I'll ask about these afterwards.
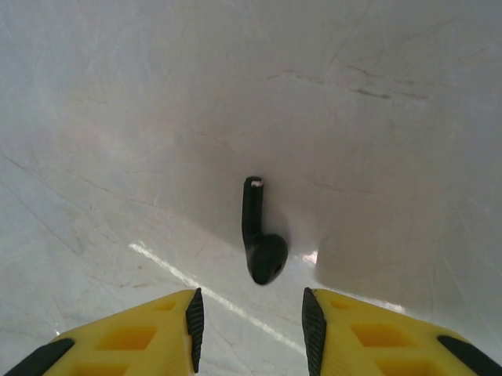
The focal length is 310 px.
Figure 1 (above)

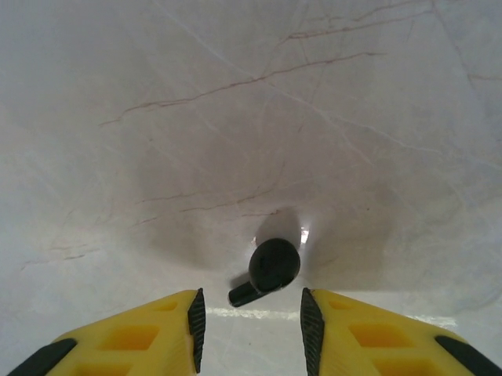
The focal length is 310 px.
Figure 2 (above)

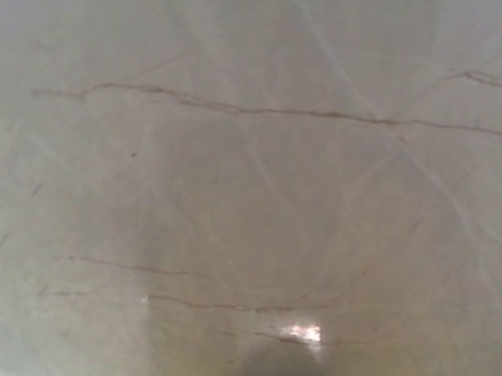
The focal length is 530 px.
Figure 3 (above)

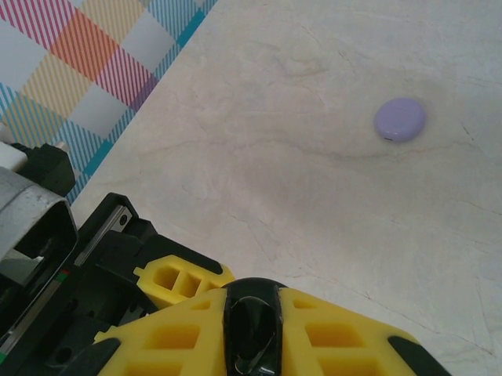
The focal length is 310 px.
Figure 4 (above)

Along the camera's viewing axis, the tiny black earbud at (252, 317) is 3 inches out.
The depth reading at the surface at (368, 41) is 16 inches.
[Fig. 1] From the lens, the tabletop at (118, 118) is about 4 inches away.
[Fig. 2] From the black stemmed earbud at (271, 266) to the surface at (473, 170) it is 2 inches.
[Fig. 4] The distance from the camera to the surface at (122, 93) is 25 inches.
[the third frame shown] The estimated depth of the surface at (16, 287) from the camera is 3 inches.
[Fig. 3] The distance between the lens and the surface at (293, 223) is 3 inches.
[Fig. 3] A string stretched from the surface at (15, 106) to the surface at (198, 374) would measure 2 inches.
